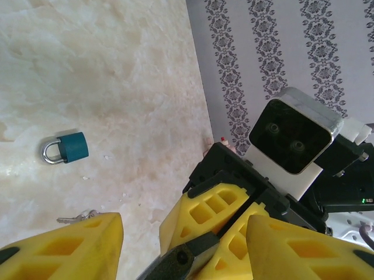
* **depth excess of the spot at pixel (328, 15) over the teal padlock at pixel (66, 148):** 29.9 centimeters
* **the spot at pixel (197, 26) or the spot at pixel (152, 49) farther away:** the spot at pixel (197, 26)
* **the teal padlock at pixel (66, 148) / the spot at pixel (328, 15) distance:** 70.7 centimeters
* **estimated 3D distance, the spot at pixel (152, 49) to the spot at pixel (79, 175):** 34.0 centimeters
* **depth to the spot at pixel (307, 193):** 21.4 centimeters
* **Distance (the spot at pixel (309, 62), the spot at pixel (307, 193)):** 56.3 centimeters
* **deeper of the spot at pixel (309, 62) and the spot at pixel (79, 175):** the spot at pixel (309, 62)
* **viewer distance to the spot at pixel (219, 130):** 80.9 centimeters
